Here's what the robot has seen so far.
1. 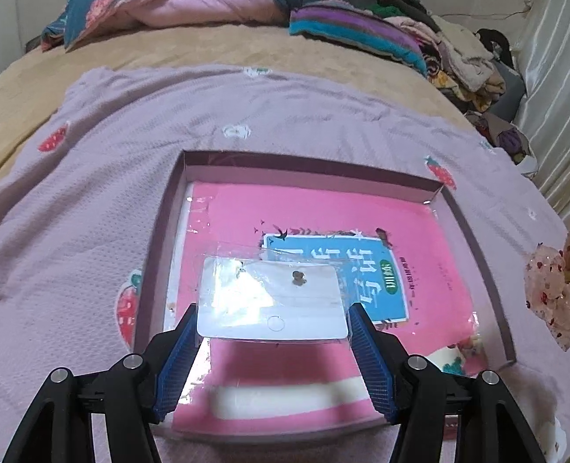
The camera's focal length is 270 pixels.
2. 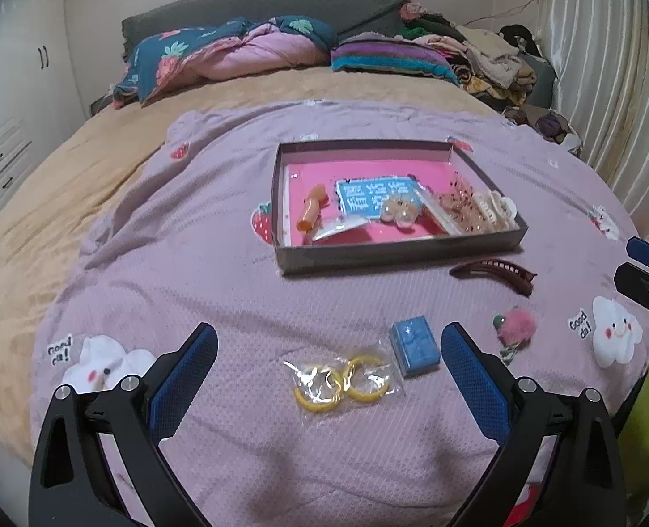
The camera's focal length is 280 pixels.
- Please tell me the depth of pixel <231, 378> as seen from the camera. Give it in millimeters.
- About 203 millimeters.
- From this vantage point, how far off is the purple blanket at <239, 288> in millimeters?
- About 262 millimeters.
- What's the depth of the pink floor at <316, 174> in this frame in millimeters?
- About 396 millimeters.
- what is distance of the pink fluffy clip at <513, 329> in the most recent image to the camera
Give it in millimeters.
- About 207 millimeters.
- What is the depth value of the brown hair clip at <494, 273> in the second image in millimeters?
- About 263 millimeters.
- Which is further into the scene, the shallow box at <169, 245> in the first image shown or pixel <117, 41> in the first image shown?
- Pixel <117, 41> in the first image shown.
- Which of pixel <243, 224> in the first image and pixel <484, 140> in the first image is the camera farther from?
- Pixel <484, 140> in the first image.
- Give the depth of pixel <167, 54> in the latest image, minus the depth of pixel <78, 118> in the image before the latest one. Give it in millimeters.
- 531 millimeters.
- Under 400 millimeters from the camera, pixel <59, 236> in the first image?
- Yes.
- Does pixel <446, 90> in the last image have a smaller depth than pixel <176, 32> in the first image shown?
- No.
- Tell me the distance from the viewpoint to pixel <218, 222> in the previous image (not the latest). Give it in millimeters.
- About 232 millimeters.
